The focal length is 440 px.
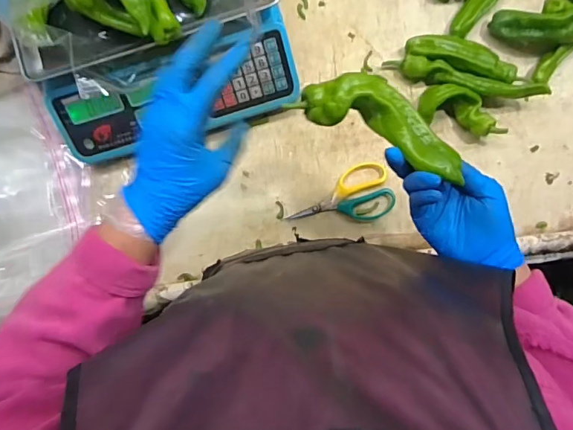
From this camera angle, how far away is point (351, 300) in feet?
1.099

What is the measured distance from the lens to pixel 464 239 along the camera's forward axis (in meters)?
0.425

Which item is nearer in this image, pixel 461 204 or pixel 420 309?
pixel 420 309

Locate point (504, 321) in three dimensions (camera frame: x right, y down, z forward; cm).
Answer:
(15.5, 7.5, 32.0)

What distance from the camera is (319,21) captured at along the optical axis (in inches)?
26.00

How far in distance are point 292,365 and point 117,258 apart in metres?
0.184

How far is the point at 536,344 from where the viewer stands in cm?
34.6

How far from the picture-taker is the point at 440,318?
316mm

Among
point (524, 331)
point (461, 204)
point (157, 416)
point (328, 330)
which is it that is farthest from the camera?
point (461, 204)

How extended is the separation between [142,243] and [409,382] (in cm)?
23.2

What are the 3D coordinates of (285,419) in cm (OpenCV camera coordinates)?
(-0.1, 10.7, 23.2)

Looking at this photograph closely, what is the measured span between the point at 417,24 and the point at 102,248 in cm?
53.8

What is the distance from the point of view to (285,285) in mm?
364

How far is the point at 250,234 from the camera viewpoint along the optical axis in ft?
2.112

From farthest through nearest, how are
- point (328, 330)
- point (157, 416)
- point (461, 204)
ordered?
point (461, 204), point (328, 330), point (157, 416)

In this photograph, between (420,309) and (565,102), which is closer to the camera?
(420,309)

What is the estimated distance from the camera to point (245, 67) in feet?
1.942

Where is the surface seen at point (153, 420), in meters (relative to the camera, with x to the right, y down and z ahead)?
(-0.072, 0.111, 0.238)

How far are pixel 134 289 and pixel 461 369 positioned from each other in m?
0.257

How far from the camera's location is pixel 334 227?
0.640 metres

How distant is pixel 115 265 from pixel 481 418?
0.926ft

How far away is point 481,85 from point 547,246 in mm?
229

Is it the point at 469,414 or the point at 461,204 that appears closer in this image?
the point at 469,414
